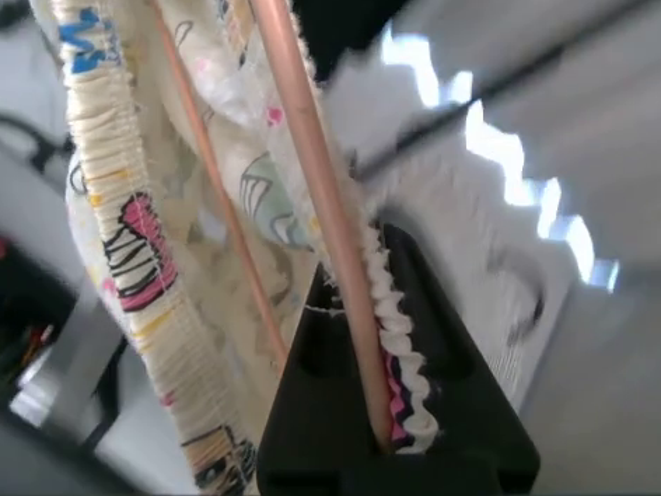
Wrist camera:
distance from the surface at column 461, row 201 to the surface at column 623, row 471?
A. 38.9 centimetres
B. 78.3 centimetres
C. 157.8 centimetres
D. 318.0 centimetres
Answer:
B
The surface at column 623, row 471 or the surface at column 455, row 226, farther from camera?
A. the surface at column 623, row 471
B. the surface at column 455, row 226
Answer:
A
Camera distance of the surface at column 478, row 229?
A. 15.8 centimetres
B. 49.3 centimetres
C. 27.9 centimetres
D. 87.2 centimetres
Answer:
D
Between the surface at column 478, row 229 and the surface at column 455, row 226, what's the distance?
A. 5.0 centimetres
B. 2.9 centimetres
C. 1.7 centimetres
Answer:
A
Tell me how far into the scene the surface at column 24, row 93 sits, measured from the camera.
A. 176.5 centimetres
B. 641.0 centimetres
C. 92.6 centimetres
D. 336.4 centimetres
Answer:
C
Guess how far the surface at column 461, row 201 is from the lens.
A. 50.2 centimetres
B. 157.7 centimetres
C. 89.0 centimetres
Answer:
C
